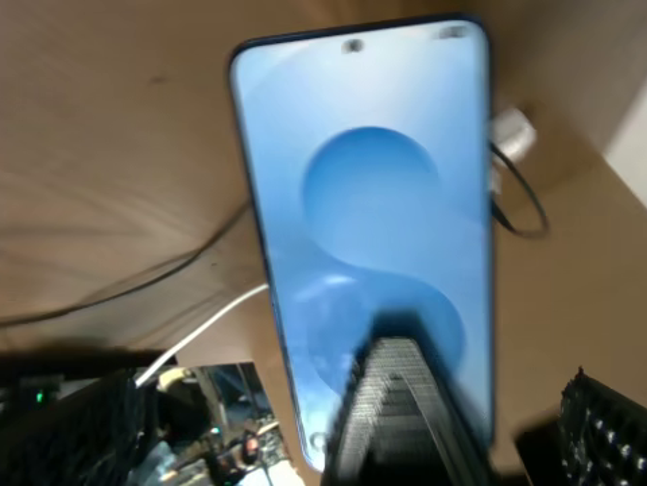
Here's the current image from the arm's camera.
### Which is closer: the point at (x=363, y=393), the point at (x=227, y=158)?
point at (x=363, y=393)

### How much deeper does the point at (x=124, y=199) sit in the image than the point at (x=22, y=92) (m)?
0.09

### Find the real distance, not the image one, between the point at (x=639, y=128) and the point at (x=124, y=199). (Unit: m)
0.72

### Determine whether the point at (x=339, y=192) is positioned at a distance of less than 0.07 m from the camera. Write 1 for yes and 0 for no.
0

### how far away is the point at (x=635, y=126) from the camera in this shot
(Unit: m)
0.64

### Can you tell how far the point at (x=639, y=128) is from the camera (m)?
0.63

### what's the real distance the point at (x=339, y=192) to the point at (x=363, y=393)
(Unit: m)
0.07

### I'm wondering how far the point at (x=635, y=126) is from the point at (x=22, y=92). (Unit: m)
0.76

